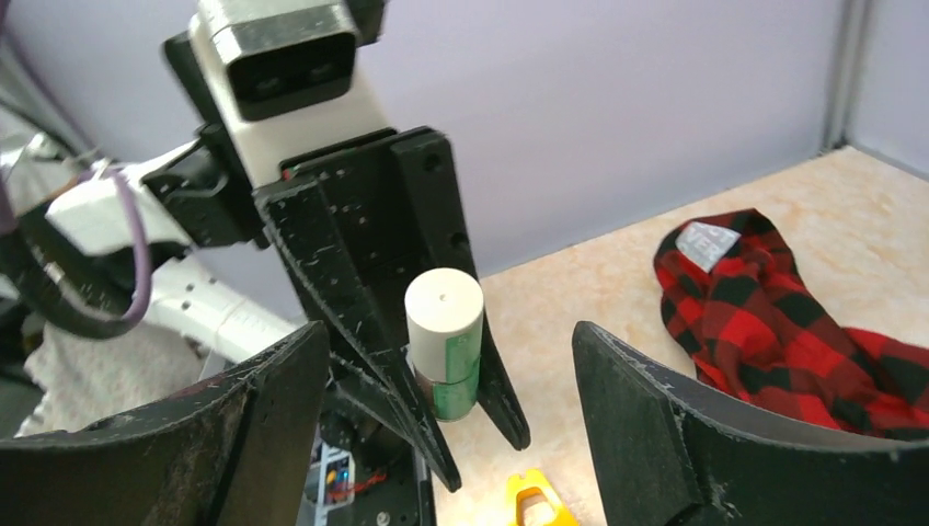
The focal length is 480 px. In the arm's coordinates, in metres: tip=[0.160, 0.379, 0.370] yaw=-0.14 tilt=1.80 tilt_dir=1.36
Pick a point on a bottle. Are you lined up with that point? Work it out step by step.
Bottle: at (444, 345)
Where the gripper would land, going straight down: (452, 331)
Gap right in the picture ~ -0.002 m
Gap up in the picture ~ -0.008 m
Picture right, in the arm's axes = (cos(yaw), sin(yaw)) = (cos(-0.14), sin(-0.14)) = (0.990, -0.140)
Picture up, in the arm's axes = (-sin(yaw), cos(yaw)) = (0.140, 0.990)
Move = gap right * picture right + gap up * picture up = -0.002 * (0.990, -0.140) + (-0.008) * (0.140, 0.990) = (-0.003, -0.008) m
New position = tip + move = (0.160, 0.379) + (-0.003, -0.008) = (0.157, 0.371) m
Distance to move = sqrt((-0.003)**2 + (-0.008)**2) = 0.009 m
Lined up (within 0.02 m)? 0.009 < 0.02, so yes
